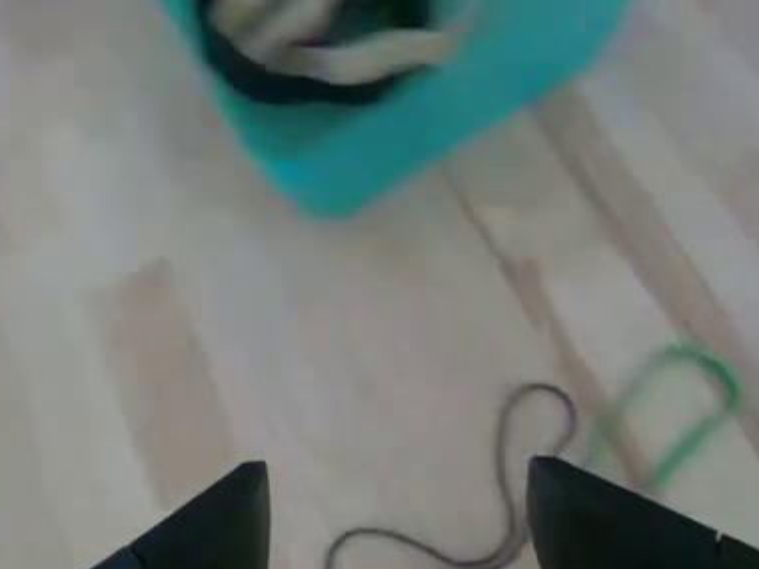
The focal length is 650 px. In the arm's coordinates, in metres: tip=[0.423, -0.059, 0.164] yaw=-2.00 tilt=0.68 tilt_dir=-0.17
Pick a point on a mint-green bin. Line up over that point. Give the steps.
Mint-green bin: pixel (336, 152)
Going straight down, the gripper lands at: (446, 531)
Offset right in the picture ≈ -0.033 m
Offset up in the picture ≈ 0.143 m
Picture right, in the arm's axes = (cos(yaw), sin(yaw)) = (cos(-2.00), sin(-2.00)) = (-0.416, -0.909)
Picture up, in the arm's axes = (-sin(yaw), cos(yaw)) = (0.909, -0.416)
Move = offset right × picture right + offset up × picture up = -0.033 × (-0.416, -0.909) + 0.143 × (0.909, -0.416) = (0.144, -0.029) m
Target = tip + move = (0.423, -0.059) + (0.144, -0.029) = (0.567, -0.088) m
Distance to move = √(0.144² + (-0.029)²) = 0.147 m
Lined up before moving (within 0.02 m)? 0.147 ≥ 0.02, so no
